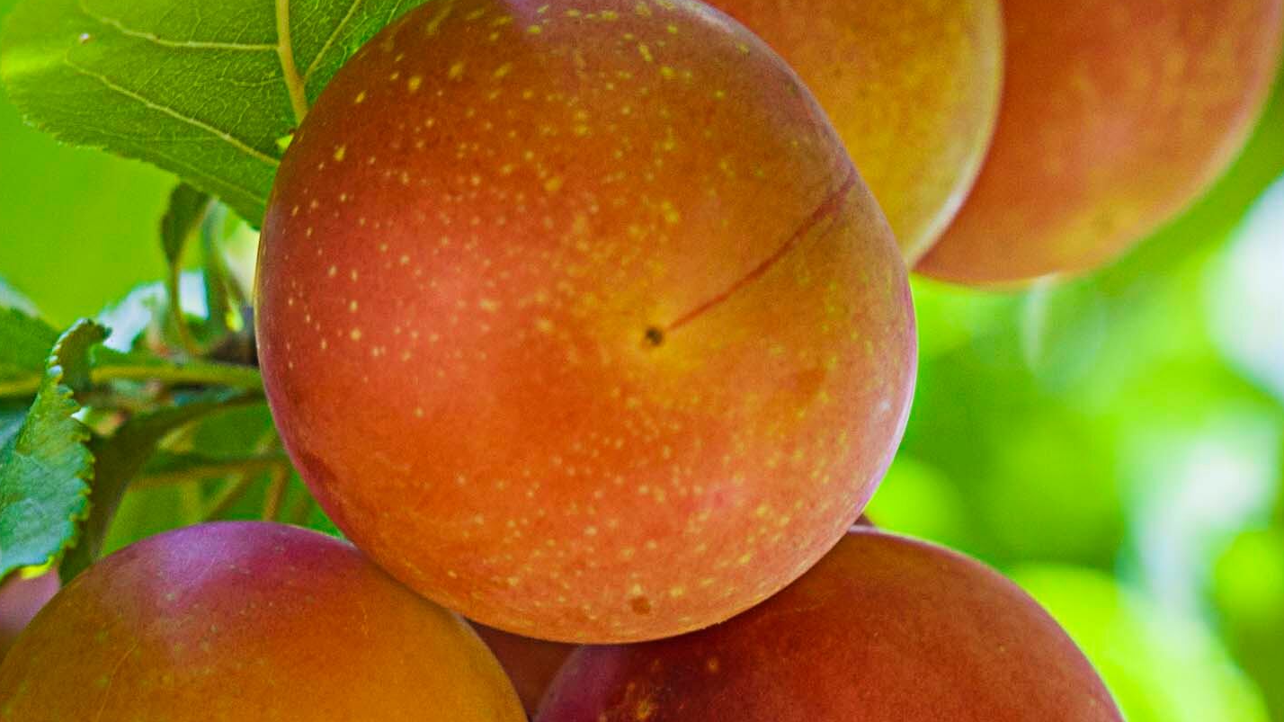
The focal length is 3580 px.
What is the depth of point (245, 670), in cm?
19.9
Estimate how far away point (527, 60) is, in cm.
19.7
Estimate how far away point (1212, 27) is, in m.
0.249
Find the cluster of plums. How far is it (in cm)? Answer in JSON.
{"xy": [566, 585], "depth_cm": 20.0}
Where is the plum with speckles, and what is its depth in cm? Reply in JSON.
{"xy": [584, 314], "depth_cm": 19.5}
